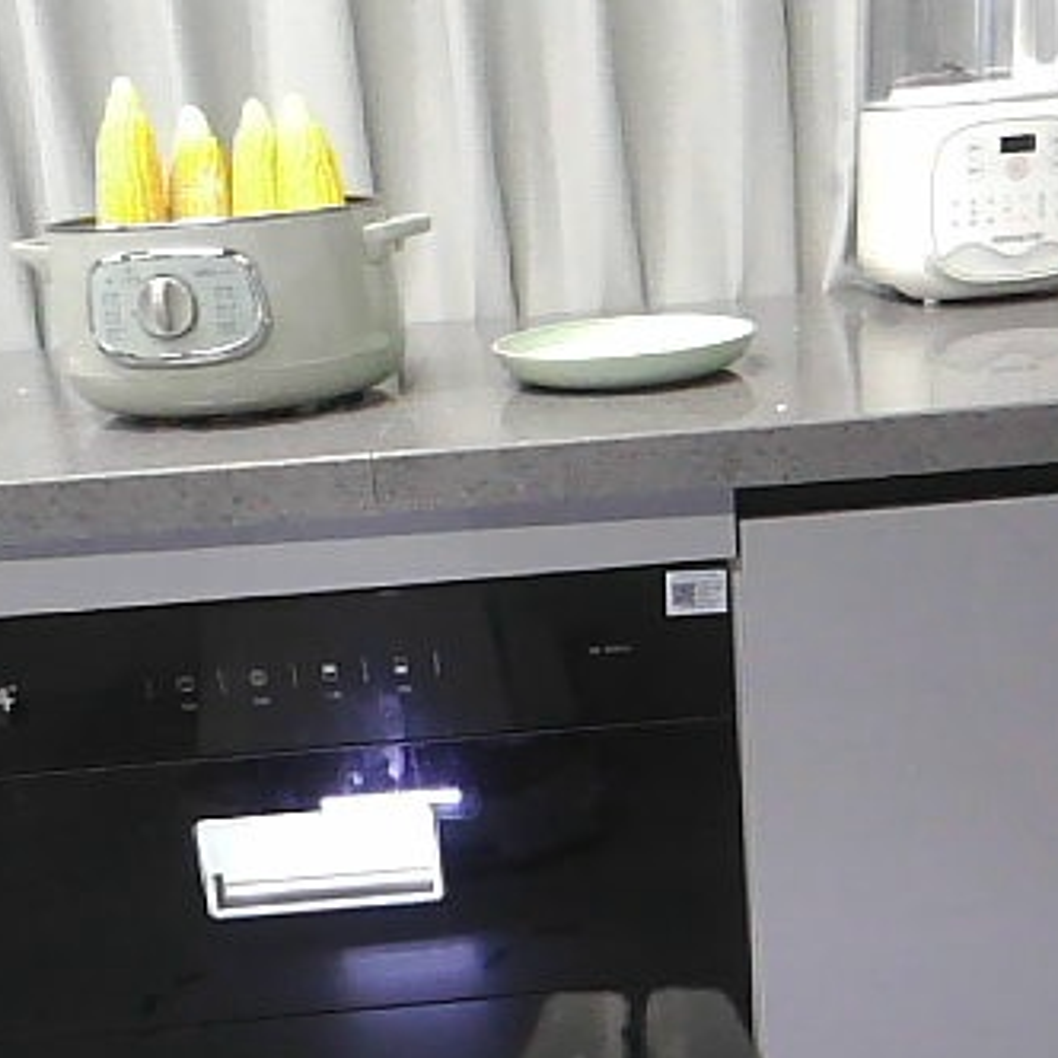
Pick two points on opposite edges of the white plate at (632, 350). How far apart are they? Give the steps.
Physical size ≈ 17.5 cm
Opposite edges: (502, 359), (747, 344)
Apparent size = √((747 - 502)² + (359 - 344)²) = 245 px
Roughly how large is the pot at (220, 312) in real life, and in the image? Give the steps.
Physical size ≈ 24.2 cm
Opposite edges: (48, 324), (397, 300)
Apparent size = √((397 - 48)² + (324 - 300)²) = 350 px
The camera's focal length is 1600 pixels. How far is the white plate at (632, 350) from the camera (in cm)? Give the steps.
Depth = focal length · physical size / apparent size = 1600 · 17.5 / 245 = 114.3 cm
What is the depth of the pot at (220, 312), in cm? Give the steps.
Depth = focal length · physical size / apparent size = 1600 · 24.2 / 350 = 110.6 cm
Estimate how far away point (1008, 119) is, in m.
1.337
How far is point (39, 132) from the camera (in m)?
1.503
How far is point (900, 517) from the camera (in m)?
1.021
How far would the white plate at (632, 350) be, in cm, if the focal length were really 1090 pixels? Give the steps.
Depth = focal length · physical size / apparent size = 1090 · 17.5 / 245 = 77.9 cm
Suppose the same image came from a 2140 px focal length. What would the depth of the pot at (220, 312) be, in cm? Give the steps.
Depth = focal length · physical size / apparent size = 2140 · 24.2 / 350 = 148.0 cm
